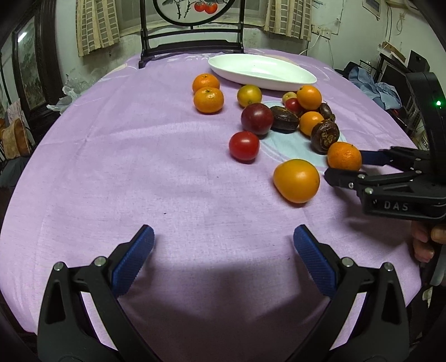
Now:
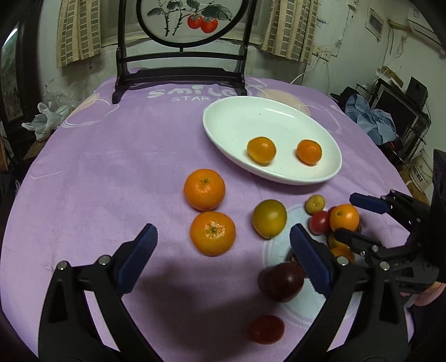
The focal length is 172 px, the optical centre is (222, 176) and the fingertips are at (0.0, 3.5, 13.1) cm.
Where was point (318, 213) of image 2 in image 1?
[289, 99]
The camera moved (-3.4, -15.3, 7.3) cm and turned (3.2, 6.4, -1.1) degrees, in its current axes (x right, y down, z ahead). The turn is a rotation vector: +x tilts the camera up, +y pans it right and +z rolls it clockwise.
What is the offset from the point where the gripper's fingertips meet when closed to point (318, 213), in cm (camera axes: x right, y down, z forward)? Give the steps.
Same point in image 1: (289, 99)
Lens distortion: too large to triangulate
Depth ~ 18.1 cm
Right of the camera ~ 11.6 cm
Down from the camera ~ 4.4 cm
Offset = (right, down, depth) - fingertips = (11.6, 4.4, 18.1) - (0.0, 3.5, 13.1) = (11.6, 0.9, 5.0) cm
If I closed now, would that point be between the fingertips? no
